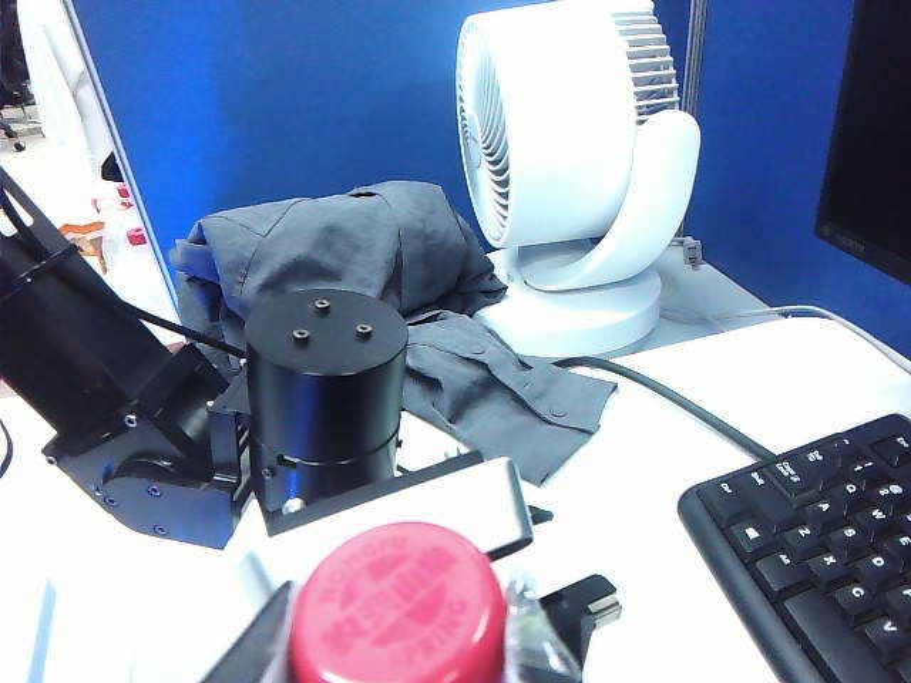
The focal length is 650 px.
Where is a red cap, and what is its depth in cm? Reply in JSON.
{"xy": [403, 605], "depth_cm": 9.3}
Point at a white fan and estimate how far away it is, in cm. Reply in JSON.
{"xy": [580, 148], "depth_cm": 48.7}
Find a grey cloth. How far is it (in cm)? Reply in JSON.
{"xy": [390, 242], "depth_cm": 50.9}
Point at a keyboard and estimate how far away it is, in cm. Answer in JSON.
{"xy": [802, 534], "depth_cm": 34.0}
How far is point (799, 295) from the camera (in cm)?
63.1
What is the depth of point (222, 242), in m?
0.465
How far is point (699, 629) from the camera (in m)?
0.325
